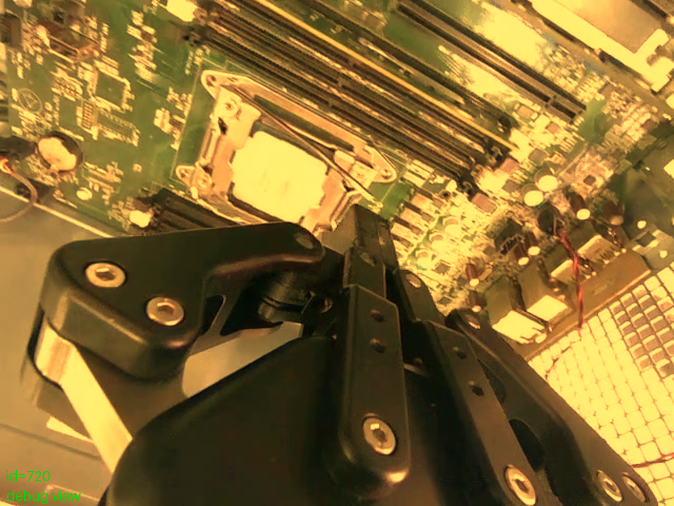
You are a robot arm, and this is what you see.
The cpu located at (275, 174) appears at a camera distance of 21.3 centimeters.
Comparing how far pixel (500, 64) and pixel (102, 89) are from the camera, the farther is pixel (102, 89).
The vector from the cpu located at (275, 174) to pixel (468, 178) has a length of 9.6 centimeters.
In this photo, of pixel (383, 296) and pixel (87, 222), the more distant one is pixel (87, 222).
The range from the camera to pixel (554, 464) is 8.6 centimeters.
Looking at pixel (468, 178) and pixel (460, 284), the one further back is pixel (460, 284).
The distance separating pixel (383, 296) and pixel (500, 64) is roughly 11.8 centimeters.
